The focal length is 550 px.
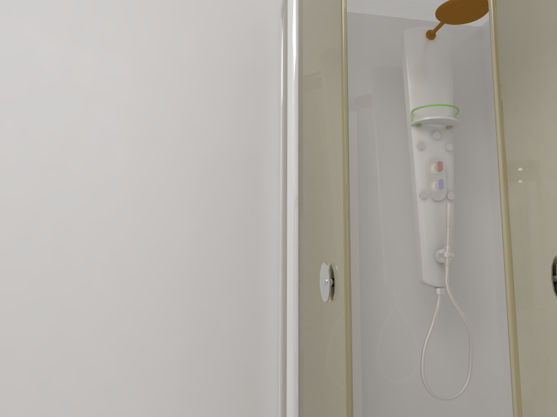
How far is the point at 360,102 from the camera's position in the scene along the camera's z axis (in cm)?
217

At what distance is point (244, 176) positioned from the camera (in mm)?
2052

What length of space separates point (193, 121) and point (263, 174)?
33 centimetres

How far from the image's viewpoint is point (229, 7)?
2157mm

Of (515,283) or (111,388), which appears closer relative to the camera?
(515,283)

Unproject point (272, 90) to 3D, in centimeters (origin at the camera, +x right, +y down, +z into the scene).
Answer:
(-2, -46, 213)

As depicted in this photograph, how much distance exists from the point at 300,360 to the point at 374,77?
1.18 m

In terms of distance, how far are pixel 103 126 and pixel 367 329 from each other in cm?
121

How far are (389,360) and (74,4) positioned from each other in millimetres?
1746

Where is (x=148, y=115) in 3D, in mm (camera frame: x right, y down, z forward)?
(-475, -341, 2021)

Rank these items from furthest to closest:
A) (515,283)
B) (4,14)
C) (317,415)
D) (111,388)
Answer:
1. (4,14)
2. (111,388)
3. (317,415)
4. (515,283)

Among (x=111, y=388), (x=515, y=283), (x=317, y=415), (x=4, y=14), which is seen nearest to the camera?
(x=515, y=283)

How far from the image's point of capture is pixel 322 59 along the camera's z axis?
1.64 meters

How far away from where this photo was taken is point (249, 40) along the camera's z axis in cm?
215

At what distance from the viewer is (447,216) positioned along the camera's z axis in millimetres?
1858

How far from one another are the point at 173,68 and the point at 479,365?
5.27 ft

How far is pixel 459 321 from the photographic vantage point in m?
2.10

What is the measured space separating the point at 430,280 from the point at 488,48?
104 centimetres

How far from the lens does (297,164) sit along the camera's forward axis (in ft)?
5.60

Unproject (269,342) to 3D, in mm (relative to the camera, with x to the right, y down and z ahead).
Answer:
(-33, 478, 1967)

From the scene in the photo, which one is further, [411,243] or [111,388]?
[411,243]

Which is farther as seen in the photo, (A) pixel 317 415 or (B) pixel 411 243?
(B) pixel 411 243

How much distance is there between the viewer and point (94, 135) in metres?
1.97
